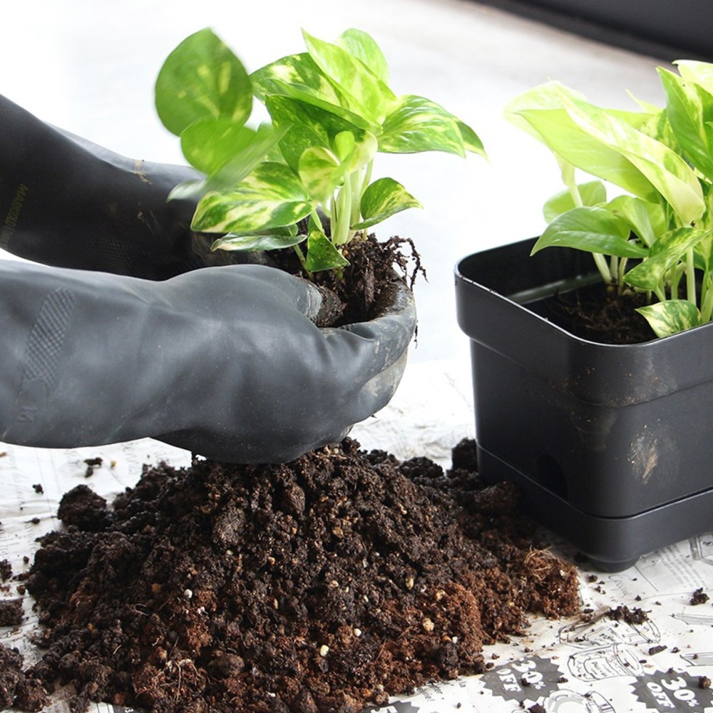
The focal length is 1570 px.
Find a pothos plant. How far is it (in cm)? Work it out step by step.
Location: (295, 143)
Edge pixels: (164, 123), (480, 152)
Size in pixels = sqrt((480 - 164)^2 + (152 - 123)^2) = 317 px
Actual size ≈ 15.8 cm
Depth = focal length * actual size / size in pixels = 1570 * 15.8 / 317 = 78.3 cm
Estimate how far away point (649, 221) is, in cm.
87.1
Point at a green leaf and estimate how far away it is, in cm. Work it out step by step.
Location: (644, 157)
Edge pixels: (564, 95), (704, 207)
Size in pixels = sqrt((704 - 564)^2 + (207 - 95)^2) = 179 px
Actual size ≈ 9.3 cm
Depth = focal length * actual size / size in pixels = 1570 * 9.3 / 179 = 81.6 cm
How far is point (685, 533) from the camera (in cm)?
88.7
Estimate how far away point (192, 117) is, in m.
0.727
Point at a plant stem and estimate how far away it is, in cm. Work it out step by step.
Location: (342, 215)
Edge pixels: (339, 244), (346, 180)
Size in pixels = sqrt((346 - 339)^2 + (244 - 180)^2) = 64 px
Actual size ≈ 3.4 cm
Depth = focal length * actual size / size in pixels = 1570 * 3.4 / 64 = 83.4 cm
